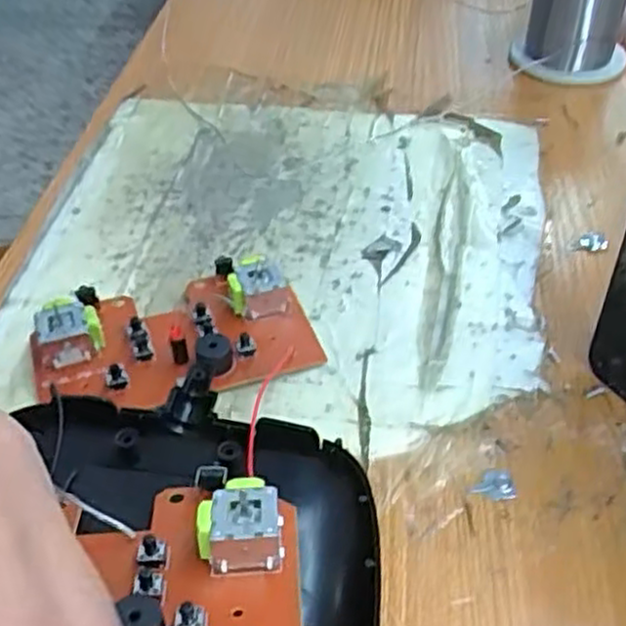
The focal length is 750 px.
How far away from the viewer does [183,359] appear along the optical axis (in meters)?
0.251

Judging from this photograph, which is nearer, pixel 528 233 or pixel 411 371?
pixel 411 371

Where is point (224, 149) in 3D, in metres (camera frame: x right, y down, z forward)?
(-0.040, -0.074, 0.358)

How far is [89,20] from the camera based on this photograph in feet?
7.454

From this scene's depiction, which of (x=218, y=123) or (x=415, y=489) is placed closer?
(x=415, y=489)

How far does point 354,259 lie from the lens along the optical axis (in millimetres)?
296

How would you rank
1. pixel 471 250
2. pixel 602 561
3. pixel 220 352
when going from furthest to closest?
pixel 471 250
pixel 220 352
pixel 602 561

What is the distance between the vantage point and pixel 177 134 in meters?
0.368

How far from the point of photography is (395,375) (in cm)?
24.9

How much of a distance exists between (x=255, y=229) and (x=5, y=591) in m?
0.209

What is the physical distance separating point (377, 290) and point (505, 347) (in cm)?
5.4

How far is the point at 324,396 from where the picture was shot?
24.4 cm

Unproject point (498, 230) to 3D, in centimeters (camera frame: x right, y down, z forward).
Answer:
(7.6, -3.3, 30.6)

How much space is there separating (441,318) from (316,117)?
150 mm

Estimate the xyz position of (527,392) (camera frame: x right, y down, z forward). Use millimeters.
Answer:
(71, 26, 241)

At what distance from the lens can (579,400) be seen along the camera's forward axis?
9.40 inches

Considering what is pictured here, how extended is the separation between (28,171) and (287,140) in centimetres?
156.0

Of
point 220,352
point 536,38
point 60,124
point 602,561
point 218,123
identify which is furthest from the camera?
point 60,124

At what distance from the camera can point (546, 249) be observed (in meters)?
0.295

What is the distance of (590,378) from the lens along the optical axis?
24.5 centimetres

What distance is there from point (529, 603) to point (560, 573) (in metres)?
0.013

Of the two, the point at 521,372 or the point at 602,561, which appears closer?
the point at 602,561

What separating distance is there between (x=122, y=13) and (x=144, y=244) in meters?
2.184
